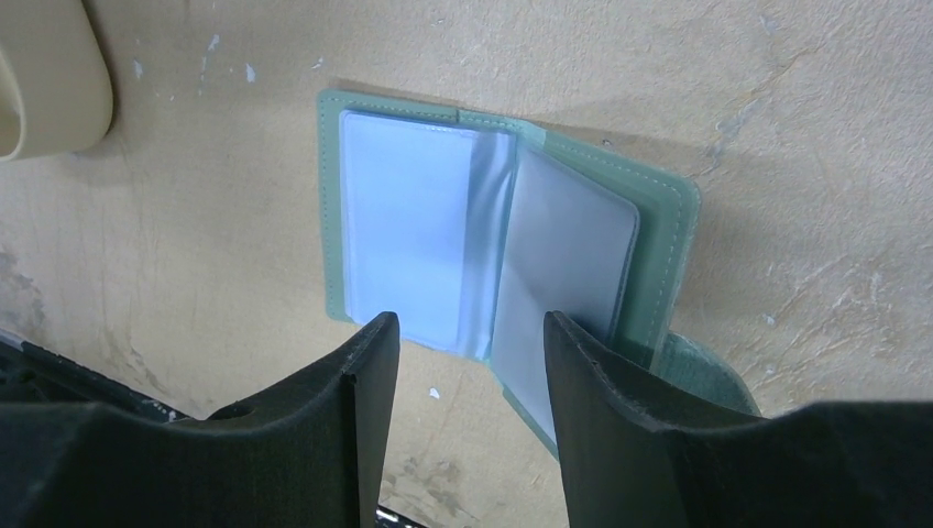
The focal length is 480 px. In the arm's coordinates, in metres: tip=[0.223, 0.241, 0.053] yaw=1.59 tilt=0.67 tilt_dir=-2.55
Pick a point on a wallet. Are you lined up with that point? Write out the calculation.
Wallet: at (496, 224)
Where the gripper would land, going straight down: (509, 281)
Offset right in the image: about -0.008 m
Offset up in the image: about 0.020 m
Image right, in the arm's axes = (cos(yaw), sin(yaw)) = (cos(1.59), sin(1.59)) = (-0.019, 1.000)
Image up, in the arm's axes = (-sin(yaw), cos(yaw)) = (-1.000, -0.019)
Move = offset right * image right + offset up * image up = -0.008 * (-0.019, 1.000) + 0.020 * (-1.000, -0.019) = (-0.020, -0.008) m
New position = tip + move = (0.223, 0.241) + (-0.020, -0.008) = (0.203, 0.233) m
Distance to move = sqrt((-0.020)^2 + (-0.008)^2) = 0.022 m
Lined up (within 0.02 m)? 0.022 >= 0.02, so no
